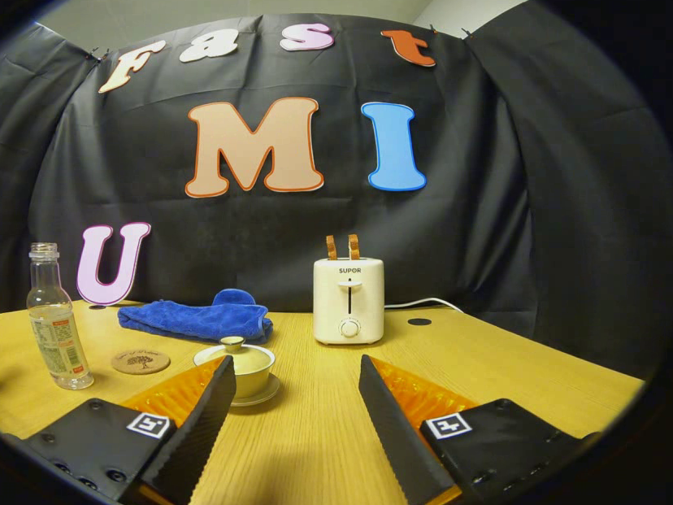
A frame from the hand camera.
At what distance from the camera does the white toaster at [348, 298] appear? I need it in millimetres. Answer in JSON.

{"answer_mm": 459}

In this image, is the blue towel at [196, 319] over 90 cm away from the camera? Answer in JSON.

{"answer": false}

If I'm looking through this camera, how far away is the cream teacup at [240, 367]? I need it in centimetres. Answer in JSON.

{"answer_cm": 21.7}

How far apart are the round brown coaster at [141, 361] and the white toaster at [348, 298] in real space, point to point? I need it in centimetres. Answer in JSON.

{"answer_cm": 36.9}

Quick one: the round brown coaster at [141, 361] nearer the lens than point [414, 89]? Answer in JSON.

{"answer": true}

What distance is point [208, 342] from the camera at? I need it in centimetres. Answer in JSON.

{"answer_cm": 41.3}

